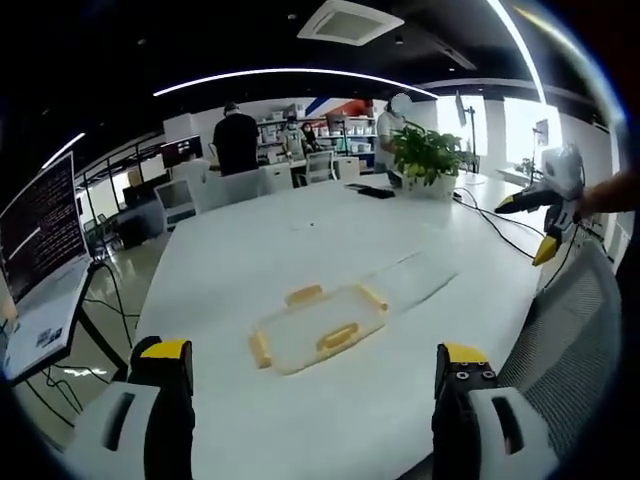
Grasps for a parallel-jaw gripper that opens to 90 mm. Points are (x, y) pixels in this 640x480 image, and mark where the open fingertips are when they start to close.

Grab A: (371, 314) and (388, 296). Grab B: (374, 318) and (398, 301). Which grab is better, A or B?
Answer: A

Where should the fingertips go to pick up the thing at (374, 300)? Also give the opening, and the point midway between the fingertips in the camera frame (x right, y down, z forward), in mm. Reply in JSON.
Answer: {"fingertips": [[355, 303], [384, 293]], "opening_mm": 54, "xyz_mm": [86, 82, 325]}

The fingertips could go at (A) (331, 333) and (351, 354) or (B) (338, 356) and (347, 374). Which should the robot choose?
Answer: A

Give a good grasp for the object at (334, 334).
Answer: [[308, 360], [366, 330]]

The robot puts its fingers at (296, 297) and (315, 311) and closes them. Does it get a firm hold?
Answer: Yes

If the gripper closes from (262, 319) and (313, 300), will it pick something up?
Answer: No

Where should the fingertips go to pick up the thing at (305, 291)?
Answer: [[280, 312], [329, 294]]

